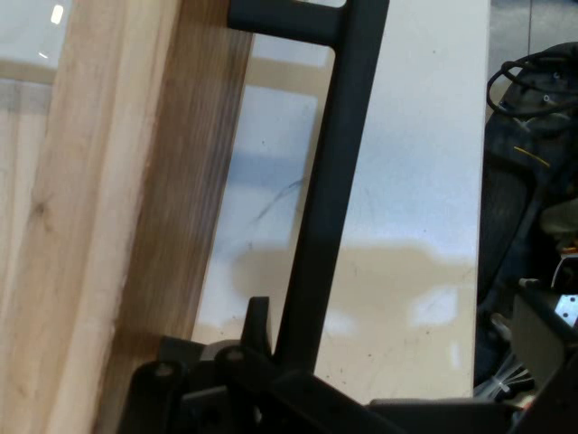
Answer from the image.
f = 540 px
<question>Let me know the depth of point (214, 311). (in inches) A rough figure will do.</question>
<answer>10 inches</answer>
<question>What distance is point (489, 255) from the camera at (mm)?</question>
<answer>649 millimeters</answer>
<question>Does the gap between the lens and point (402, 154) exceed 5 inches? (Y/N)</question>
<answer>Y</answer>
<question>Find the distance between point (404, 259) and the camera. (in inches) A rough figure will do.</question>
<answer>10 inches</answer>
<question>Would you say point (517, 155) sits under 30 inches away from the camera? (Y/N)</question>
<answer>Y</answer>
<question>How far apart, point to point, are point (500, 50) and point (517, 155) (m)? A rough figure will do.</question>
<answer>0.22 meters</answer>
